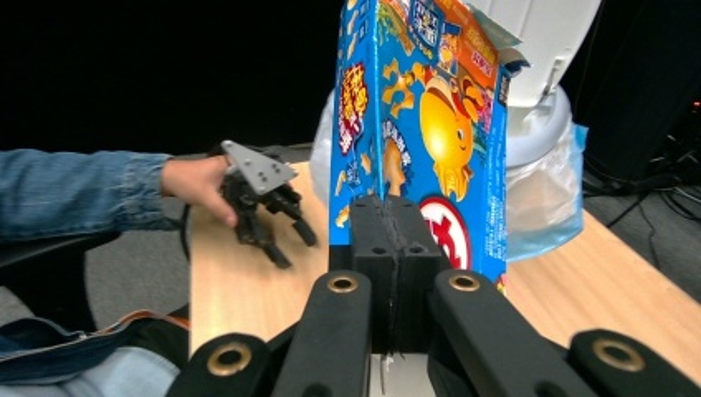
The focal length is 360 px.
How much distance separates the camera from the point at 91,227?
438mm

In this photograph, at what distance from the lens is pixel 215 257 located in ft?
1.581

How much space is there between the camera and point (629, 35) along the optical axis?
139.8cm

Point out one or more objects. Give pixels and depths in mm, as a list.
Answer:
- bin [536, 100]: 332 mm
- box [414, 124]: 161 mm

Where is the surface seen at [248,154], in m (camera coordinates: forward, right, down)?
(0.412, -0.115, -0.052)

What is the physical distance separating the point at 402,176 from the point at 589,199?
1812 mm

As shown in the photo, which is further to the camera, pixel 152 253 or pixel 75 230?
pixel 152 253

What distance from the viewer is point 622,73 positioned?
4.768 feet

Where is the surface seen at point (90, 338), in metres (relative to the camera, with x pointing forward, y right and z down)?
(0.401, -0.292, 0.156)

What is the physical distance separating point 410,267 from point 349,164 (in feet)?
0.281

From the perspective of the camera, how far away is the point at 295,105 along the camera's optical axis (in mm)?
1535

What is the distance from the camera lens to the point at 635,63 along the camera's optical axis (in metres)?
1.404

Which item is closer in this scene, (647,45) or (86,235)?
(86,235)

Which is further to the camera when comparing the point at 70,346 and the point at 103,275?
the point at 103,275

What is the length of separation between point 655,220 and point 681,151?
353 mm

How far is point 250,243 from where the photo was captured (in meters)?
0.452

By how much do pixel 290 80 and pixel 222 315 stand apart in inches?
47.74

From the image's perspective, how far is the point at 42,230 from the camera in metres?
0.421
